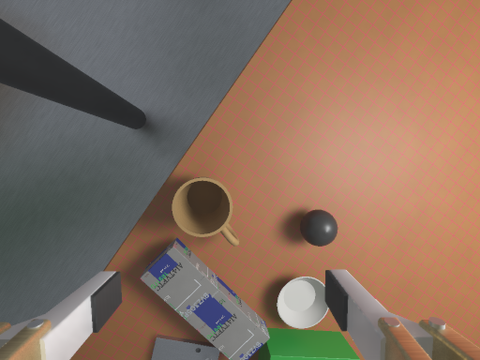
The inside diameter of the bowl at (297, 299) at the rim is 0.084 metres.
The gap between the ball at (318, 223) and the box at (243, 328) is 0.144 metres.
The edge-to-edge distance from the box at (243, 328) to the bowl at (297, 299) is 0.030 metres.
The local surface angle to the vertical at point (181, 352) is 90 degrees.
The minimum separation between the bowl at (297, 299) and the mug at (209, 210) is 0.111 metres.
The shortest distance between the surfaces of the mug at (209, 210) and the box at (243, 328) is 0.043 metres.
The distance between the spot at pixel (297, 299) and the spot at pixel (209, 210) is 0.211 metres.
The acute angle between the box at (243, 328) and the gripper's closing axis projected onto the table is 47 degrees.
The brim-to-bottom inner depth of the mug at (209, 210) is 0.088 metres.
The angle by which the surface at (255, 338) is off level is 0 degrees.
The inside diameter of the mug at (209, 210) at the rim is 0.068 metres.
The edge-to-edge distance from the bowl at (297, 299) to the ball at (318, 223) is 0.052 metres.
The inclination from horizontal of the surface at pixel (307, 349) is 90 degrees.
